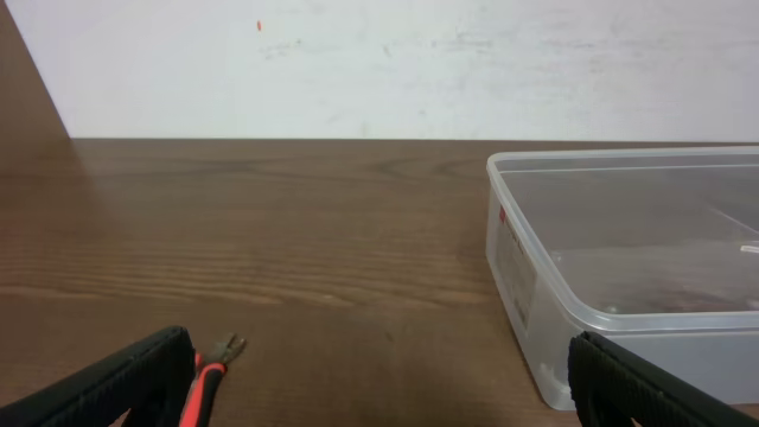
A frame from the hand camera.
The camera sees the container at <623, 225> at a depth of 37 centimetres.
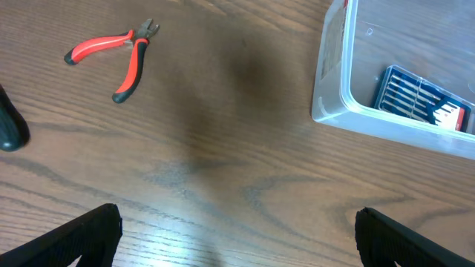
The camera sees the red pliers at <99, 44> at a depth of 28 centimetres.
